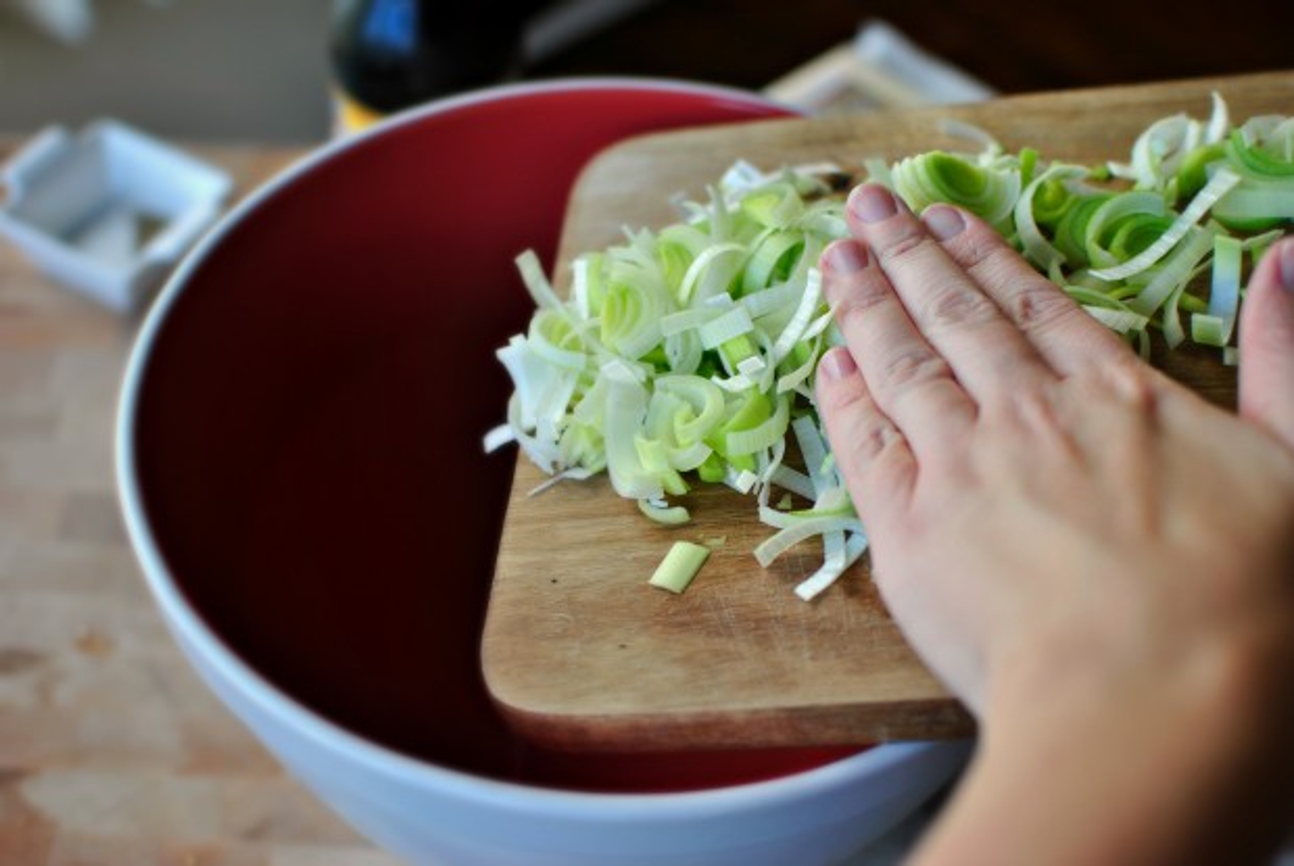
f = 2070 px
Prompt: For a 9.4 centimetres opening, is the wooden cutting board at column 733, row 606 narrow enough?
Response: no

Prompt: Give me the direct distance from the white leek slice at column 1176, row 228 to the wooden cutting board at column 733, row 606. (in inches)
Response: 7.0 inches

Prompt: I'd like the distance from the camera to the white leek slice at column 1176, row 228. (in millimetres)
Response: 621 millimetres

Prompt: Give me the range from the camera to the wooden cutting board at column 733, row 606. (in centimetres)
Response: 57.9 centimetres

